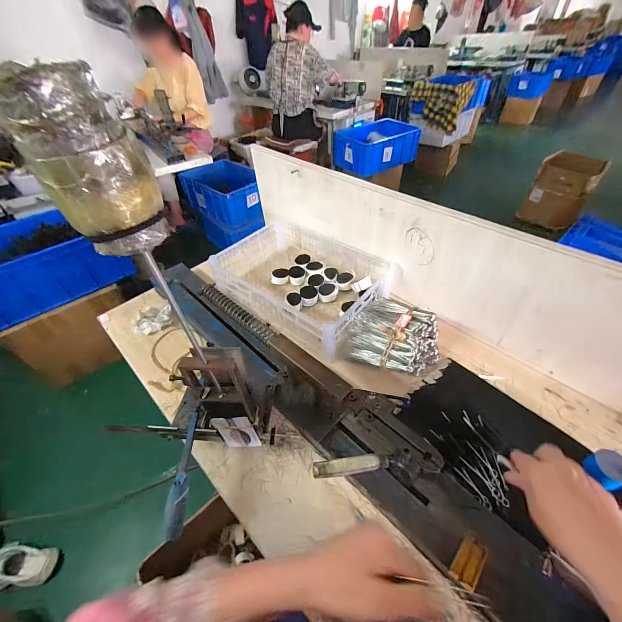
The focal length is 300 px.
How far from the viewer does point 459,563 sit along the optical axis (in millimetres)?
377

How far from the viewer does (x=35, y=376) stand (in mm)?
1231

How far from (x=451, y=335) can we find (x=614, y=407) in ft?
0.99

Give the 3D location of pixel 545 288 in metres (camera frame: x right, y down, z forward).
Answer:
(0.413, -0.040, 0.521)

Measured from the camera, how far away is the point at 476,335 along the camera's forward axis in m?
0.69

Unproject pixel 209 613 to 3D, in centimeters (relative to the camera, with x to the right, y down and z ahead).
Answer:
(-9.2, 27.5, 26.9)

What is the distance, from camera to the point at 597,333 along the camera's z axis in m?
0.51

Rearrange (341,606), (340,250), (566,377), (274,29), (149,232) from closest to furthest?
(149,232) → (341,606) → (566,377) → (340,250) → (274,29)

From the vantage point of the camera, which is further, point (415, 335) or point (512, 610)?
point (415, 335)

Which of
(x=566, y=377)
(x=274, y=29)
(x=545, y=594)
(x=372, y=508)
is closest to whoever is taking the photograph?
(x=545, y=594)

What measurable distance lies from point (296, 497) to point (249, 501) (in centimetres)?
7.7

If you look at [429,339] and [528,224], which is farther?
[528,224]

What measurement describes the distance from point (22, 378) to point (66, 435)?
29.1cm

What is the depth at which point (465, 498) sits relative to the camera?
43.0cm

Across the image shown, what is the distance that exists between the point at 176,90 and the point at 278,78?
674mm

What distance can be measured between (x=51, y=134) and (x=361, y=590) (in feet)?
1.30

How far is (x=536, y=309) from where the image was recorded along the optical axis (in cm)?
56.0

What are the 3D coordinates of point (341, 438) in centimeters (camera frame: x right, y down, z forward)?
(5.2, 21.7, 50.1)

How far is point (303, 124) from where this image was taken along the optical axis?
2217 millimetres

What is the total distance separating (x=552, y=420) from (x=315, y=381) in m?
0.47

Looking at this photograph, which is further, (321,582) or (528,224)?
(528,224)

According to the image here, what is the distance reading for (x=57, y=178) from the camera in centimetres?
17.2

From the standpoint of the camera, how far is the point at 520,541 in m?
0.39
